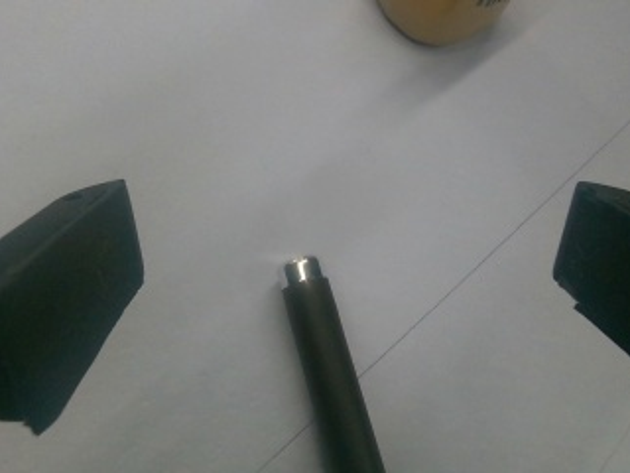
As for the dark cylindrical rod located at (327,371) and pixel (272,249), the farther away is pixel (272,249).
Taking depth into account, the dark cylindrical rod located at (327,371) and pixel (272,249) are 57 millimetres apart.
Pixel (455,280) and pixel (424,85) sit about 109 millimetres from each other.
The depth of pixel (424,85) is 232 millimetres.
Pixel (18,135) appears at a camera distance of 185 millimetres.
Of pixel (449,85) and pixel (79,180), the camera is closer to pixel (79,180).
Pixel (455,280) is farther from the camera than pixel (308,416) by 30 millimetres.
